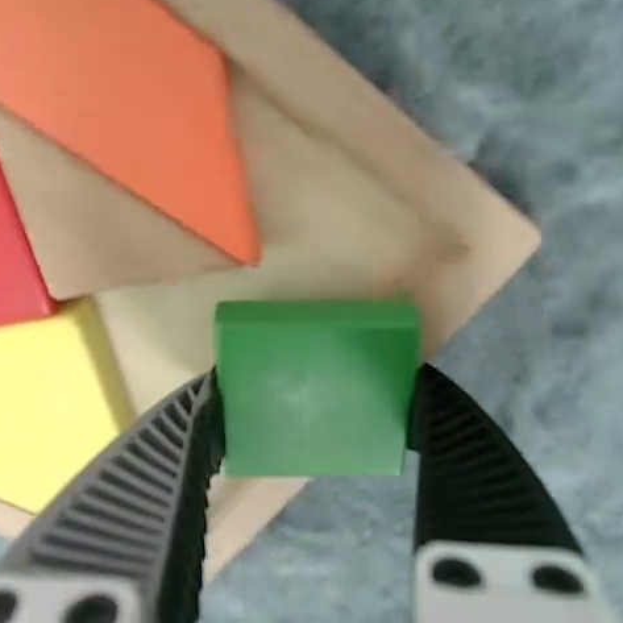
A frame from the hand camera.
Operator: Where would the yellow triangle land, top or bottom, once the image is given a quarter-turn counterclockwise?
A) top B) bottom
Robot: B
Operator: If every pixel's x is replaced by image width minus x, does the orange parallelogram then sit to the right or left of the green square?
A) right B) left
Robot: A
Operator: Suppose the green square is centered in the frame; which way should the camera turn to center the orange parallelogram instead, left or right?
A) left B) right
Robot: A
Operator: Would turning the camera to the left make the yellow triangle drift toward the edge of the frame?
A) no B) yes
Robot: A
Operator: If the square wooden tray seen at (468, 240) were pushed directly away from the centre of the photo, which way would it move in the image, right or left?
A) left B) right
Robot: B
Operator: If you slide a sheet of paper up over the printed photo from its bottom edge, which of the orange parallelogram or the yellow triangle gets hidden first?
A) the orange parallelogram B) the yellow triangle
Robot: B
